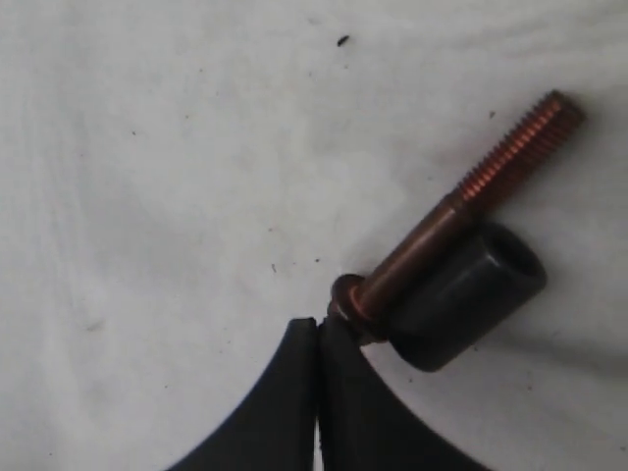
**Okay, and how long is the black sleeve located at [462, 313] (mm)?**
38 mm

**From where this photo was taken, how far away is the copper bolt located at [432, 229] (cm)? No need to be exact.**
11 cm

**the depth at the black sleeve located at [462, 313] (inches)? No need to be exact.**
4 in

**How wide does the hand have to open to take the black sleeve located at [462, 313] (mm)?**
17 mm

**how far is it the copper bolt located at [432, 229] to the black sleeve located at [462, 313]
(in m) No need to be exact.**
0.02 m

